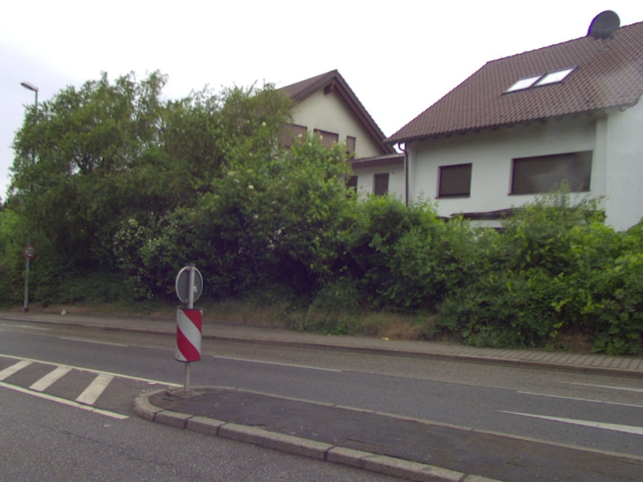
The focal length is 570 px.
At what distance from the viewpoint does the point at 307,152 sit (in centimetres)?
1946

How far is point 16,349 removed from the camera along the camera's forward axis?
12745 millimetres

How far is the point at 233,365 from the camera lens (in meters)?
10.6

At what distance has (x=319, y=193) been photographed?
17.1 m

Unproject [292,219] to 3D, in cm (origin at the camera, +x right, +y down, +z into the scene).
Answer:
(-83, -59, 1610)

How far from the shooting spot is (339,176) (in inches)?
769

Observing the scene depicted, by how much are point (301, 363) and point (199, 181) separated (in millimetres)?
9605

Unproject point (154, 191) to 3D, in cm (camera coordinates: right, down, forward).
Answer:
(-579, -168, 1940)

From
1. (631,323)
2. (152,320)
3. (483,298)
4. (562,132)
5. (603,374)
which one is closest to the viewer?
(603,374)

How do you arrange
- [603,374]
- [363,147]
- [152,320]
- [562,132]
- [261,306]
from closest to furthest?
[603,374] < [261,306] < [152,320] < [562,132] < [363,147]

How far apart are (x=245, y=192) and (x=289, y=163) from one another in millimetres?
2521

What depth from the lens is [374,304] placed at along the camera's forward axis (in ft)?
55.9

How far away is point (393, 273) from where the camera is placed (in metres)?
15.6

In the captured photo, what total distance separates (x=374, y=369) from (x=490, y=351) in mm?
3711

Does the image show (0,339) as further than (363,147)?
No

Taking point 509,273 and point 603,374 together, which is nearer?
point 603,374

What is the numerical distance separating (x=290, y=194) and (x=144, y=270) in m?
6.91

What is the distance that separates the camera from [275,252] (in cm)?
1819

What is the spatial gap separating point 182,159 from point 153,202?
2.56 m

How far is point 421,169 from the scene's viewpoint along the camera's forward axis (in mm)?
26719

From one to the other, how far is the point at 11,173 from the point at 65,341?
489 inches

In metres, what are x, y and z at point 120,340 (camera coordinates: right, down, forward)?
(-5.92, 2.85, 16.21)

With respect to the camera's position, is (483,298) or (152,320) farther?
(152,320)
